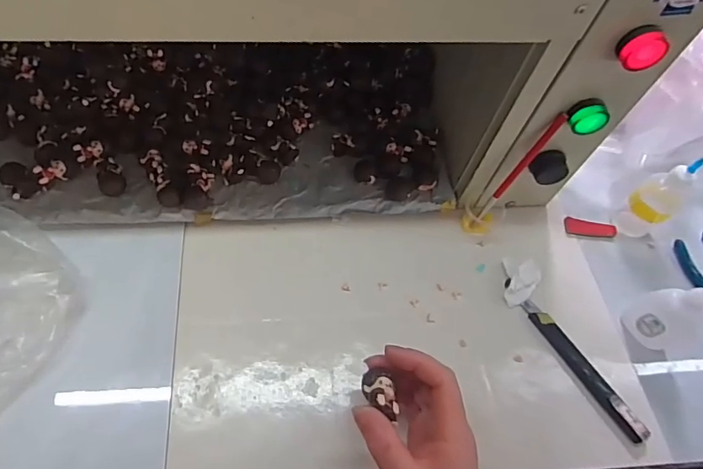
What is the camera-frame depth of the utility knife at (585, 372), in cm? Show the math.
Edges: (524, 301), (644, 441)
Actual size across the line of sight ≈ 15.9 cm
Apparent size = √((644 − 524)² + (441 − 301)²) = 184 px
Focal length ≈ 480 px
Distance = focal length × actual size ÷ apparent size = 480 × 15.9 ÷ 184 = 41.5 cm
